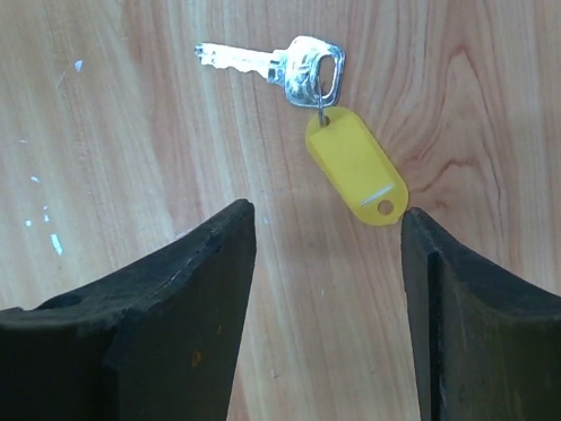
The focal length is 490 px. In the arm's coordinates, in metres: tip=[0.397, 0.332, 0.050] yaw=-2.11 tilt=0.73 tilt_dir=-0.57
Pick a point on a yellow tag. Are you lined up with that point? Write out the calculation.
Yellow tag: pixel (345, 151)
Spot straight below the gripper: (328, 192)
Gap right in the picture ≈ 0.006 m
Gap up in the picture ≈ 0.017 m
Picture right, in the arm's axes = (cos(yaw), sin(yaw)) = (cos(-2.11), sin(-2.11)) = (-0.513, -0.858)
Picture up, in the arm's axes = (-sin(yaw), cos(yaw)) = (0.858, -0.513)
Move = gap right × picture right + gap up × picture up = 0.006 × (-0.513, -0.858) + 0.017 × (0.858, -0.513) = (0.012, -0.014) m
Goal = tip + move = (0.397, 0.332) + (0.012, -0.014) = (0.409, 0.318) m
Length of the move = √(0.012² + (-0.014)²) = 0.018 m
Lined up (within 0.02 m)? 0.018 < 0.02, so yes
